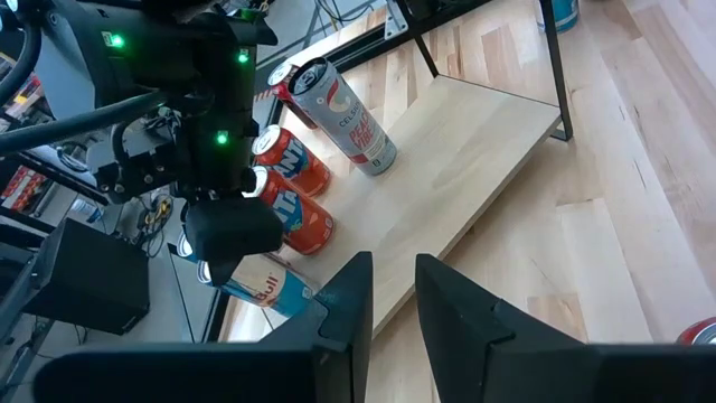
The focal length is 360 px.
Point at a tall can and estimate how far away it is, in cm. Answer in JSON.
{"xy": [324, 95], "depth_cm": 38.3}
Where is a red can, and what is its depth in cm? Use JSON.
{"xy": [307, 219], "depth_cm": 43.0}
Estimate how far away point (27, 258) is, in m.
2.428
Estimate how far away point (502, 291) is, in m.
0.365
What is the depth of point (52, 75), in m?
0.201
